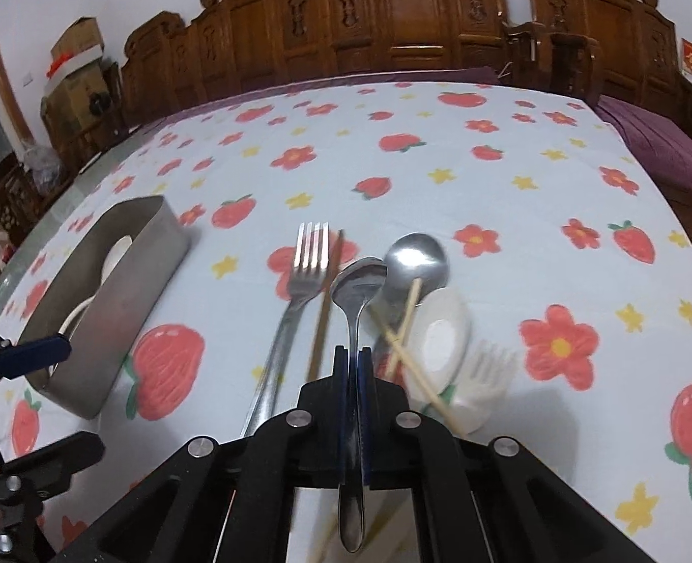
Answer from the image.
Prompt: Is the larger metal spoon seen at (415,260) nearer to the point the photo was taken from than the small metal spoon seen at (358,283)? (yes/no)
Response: No

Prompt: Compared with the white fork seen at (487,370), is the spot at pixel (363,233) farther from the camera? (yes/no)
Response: Yes

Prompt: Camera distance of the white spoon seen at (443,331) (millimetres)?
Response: 167 millimetres

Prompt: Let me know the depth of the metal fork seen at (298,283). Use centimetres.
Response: 21.9 centimetres

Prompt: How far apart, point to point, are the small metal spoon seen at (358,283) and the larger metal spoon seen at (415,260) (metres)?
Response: 0.055 metres

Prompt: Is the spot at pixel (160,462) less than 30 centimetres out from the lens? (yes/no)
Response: Yes

